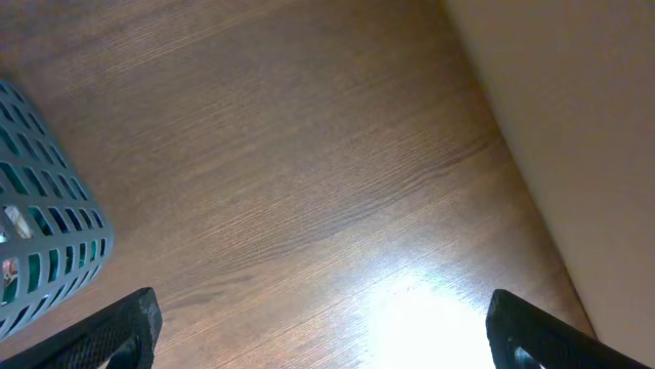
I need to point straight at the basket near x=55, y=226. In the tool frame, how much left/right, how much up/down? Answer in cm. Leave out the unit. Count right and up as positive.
[-20.2, -6.0]

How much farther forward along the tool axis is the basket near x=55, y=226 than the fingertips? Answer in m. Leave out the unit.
0.137

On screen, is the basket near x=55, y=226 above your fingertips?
yes

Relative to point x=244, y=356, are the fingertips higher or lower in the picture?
higher

